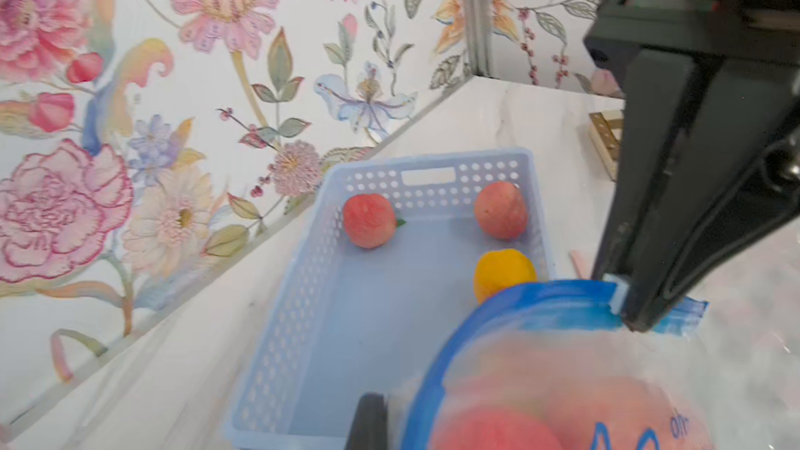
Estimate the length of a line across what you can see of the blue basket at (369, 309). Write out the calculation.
Actual span ≈ 39.5 cm
Opposite edges: (223, 426), (522, 149)
Apparent span = sqrt((522 - 223)^2 + (426 - 149)^2) = 408 px
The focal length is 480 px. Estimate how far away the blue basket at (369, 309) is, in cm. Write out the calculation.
Distance from the camera = focal length * actual span / apparent span = 480 * 39.5 / 408 = 46.5 cm
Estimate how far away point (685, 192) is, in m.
0.133
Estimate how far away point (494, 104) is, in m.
0.825
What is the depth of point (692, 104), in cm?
14.1
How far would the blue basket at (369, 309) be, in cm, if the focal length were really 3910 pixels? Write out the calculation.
Distance from the camera = focal length * actual span / apparent span = 3910 * 39.5 / 408 = 378.5 cm
